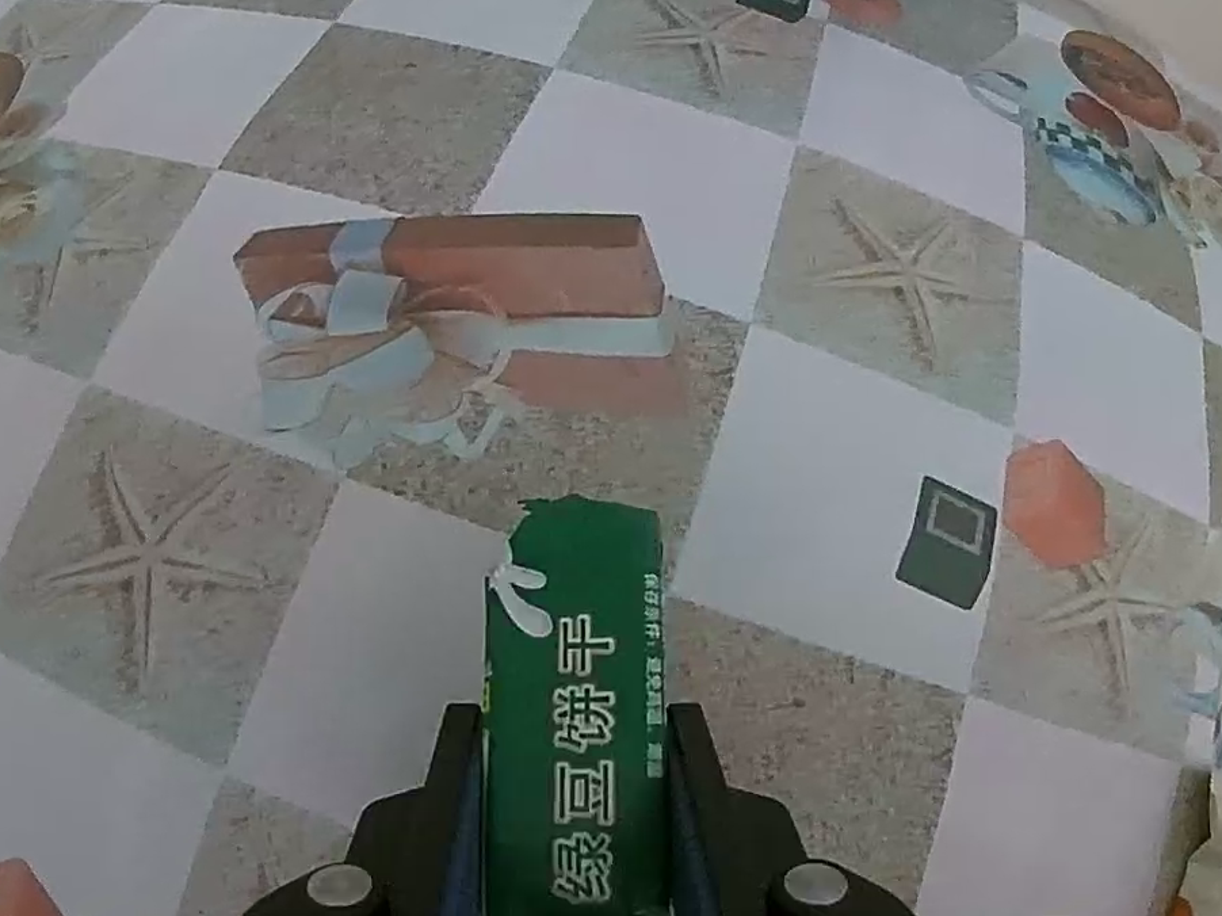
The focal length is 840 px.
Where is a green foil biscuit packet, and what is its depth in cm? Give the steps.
Position in the image: (576, 752)
Edges: (482, 766), (663, 766)
Size in the image = 663 - 482 = 181 px
Real size ≈ 2.3 cm
Depth = focal length · real size / size in the image = 840 · 2.3 / 181 = 10.7 cm
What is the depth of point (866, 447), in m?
0.17
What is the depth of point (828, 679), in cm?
15.2
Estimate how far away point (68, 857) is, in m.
0.13
